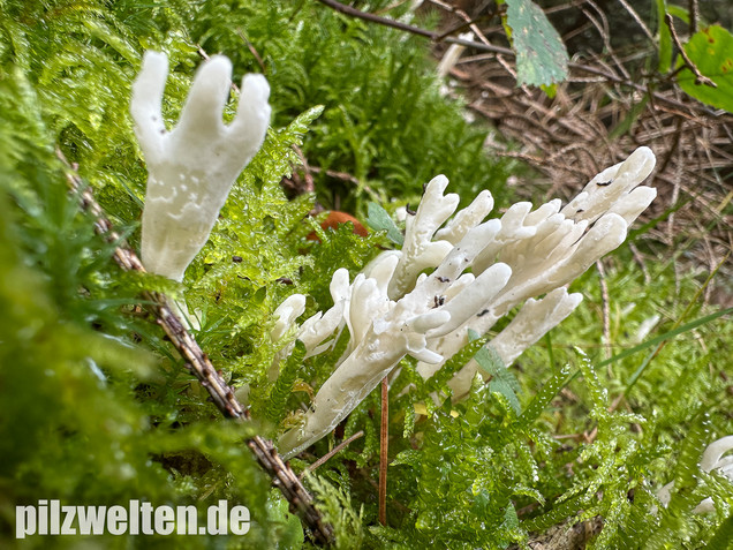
How far from the camera would you say the green leaf @ column 497, row 373 is, in cm?
Answer: 13.2 cm
